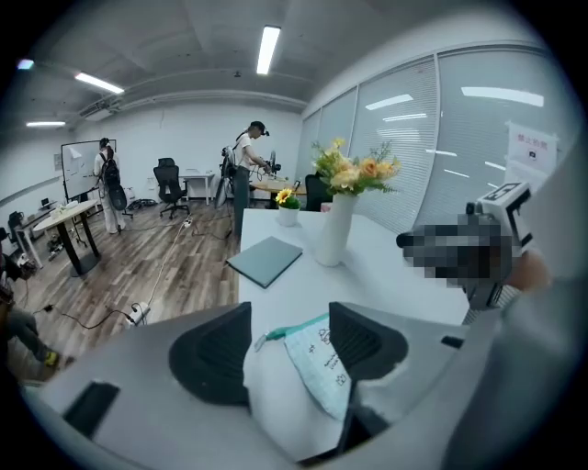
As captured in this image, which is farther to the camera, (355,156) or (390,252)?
(355,156)

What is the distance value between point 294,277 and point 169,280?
1.375m

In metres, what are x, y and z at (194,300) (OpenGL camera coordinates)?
(-0.809, -0.548, -0.929)

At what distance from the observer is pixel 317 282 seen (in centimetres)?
36.5

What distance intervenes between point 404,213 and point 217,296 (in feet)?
5.595

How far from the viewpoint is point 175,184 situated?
1.922m

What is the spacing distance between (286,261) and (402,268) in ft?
1.566

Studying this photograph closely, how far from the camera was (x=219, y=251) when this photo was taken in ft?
5.114

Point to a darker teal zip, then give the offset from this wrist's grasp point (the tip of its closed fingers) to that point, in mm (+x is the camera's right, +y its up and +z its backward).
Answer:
(297, 328), offset (-1, -120, -115)

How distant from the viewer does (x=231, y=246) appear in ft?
5.599

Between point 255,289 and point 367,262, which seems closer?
point 255,289

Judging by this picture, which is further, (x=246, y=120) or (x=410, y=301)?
(x=246, y=120)

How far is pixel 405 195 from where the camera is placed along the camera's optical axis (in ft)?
3.071

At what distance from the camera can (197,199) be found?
3.184m

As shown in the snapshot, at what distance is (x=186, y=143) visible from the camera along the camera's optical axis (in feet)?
8.009

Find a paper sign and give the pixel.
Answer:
(530,148)

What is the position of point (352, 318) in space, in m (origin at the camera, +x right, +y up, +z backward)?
(0.032, -0.046, -0.065)

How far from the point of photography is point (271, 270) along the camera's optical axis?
14.20 inches

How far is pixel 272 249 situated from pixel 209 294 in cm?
98.2
